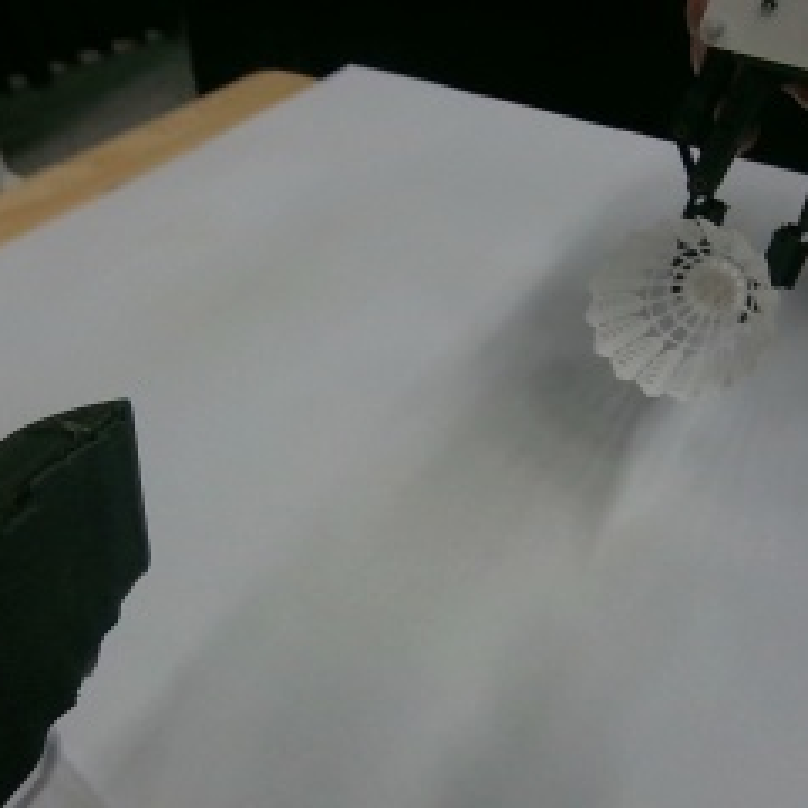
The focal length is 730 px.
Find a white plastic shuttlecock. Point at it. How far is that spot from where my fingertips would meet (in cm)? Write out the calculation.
Where the fingertips would meet: pixel (496, 452), depth ≈ 11.4 cm
White plastic shuttlecock: pixel (685, 294), depth ≈ 28.2 cm
Forward = object depth − fingertip depth = 28.2 − 11.4 = 16.8 cm
Right of the fingertips ≈ 8.7 cm
Down from the fingertips ≈ -5.0 cm
Distance = √(forward² + right² + down²) = √(16.8² + 8.7² + (-5.0)²) = 19.6 cm
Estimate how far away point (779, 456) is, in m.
0.33
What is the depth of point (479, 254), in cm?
43.5
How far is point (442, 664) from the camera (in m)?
0.25
